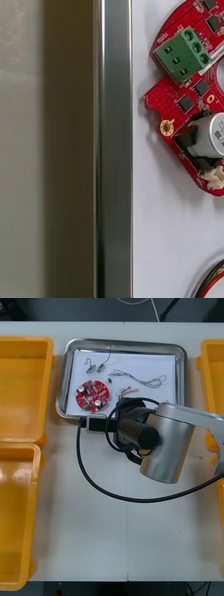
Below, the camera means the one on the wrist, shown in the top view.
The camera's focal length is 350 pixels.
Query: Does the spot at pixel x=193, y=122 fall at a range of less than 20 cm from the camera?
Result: Yes.
